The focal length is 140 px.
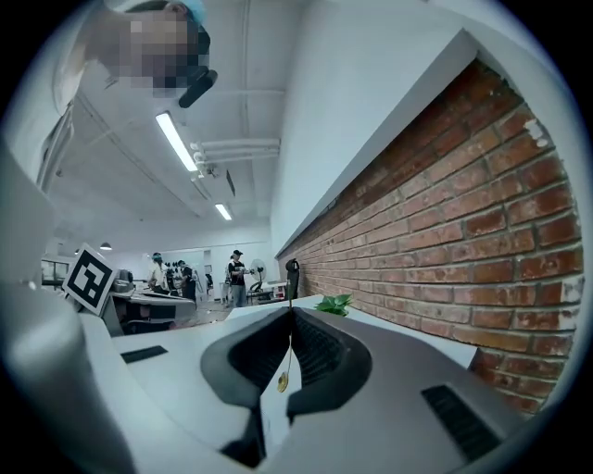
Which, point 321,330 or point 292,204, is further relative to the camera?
point 292,204

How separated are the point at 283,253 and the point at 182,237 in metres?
3.987

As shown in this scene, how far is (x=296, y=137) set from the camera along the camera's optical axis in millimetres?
1091

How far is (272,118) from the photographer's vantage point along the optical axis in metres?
1.653

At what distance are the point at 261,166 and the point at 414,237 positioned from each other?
287.3 cm

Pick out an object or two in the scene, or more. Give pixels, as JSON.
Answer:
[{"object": "long exposed brick wall", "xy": [445, 251]}]

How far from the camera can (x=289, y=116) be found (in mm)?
1203

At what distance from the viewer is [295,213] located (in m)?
1.419

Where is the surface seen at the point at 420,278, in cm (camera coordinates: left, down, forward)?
(-42.2, 13.3, 37.1)

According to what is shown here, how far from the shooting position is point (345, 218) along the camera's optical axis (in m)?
0.805

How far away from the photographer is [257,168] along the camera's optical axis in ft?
8.762

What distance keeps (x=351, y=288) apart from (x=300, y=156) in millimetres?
1034

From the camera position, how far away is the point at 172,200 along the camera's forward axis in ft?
11.098

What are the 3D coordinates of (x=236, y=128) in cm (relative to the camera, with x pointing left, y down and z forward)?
(95.3, -180.8, 183.9)

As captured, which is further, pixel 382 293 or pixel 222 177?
pixel 222 177

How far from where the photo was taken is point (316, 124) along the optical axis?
2.251 ft

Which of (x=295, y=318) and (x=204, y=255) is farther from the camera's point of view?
(x=204, y=255)

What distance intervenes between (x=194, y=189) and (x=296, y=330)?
4.257 metres
